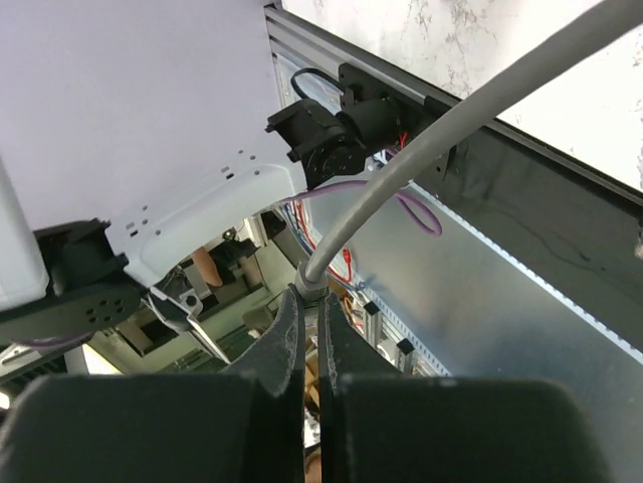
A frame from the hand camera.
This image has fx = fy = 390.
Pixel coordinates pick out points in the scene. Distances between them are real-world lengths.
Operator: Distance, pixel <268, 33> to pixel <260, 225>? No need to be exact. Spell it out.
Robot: Thirty-three inches
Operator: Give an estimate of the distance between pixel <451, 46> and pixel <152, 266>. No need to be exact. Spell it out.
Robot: Fourteen inches
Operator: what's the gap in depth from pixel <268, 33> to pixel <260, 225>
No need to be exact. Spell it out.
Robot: Thirty-one inches
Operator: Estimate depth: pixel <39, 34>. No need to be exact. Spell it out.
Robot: Nineteen inches
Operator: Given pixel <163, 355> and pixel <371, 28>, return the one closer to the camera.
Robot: Pixel <371, 28>
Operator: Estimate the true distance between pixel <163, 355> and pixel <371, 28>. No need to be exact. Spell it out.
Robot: Two hundred eighteen inches
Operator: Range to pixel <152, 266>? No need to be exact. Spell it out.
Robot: Fifteen inches
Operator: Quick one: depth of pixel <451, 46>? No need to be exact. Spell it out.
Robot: Fourteen inches
